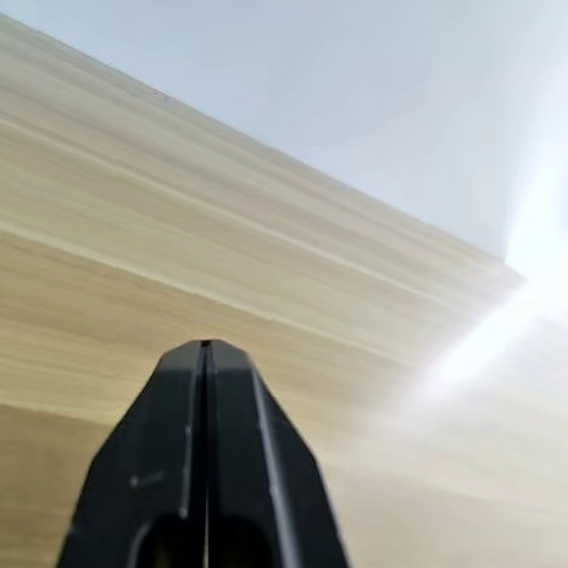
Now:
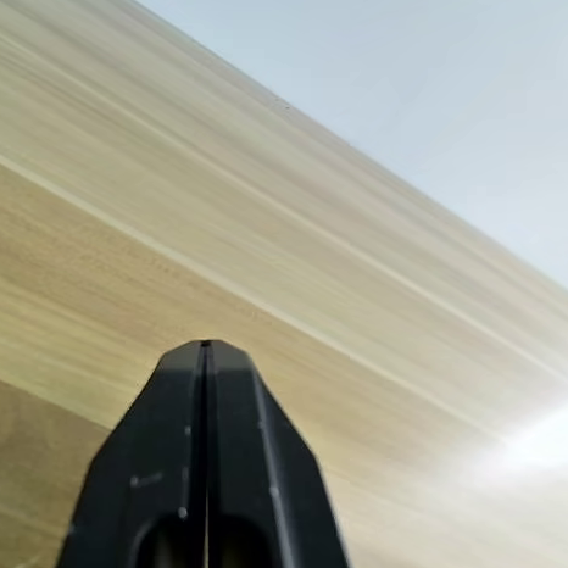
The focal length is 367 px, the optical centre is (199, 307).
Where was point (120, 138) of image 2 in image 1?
out of view
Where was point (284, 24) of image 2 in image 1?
[141, 26]
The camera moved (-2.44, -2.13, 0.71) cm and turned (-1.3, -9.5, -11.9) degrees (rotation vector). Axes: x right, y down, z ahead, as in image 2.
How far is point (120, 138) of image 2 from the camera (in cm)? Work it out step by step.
Same point in image 1: out of view, so can't triangulate
Depth ≈ 21.6 cm
